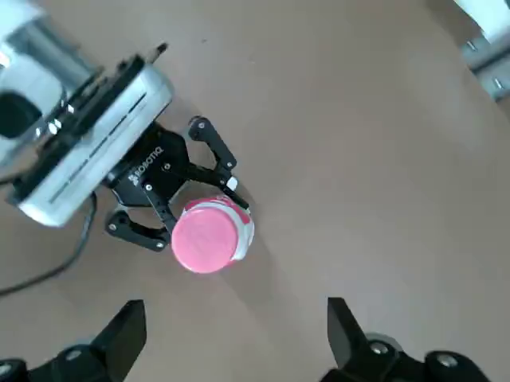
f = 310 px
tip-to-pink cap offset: 2.3 centimeters left / 2.5 centimeters up / 3.4 centimeters forward
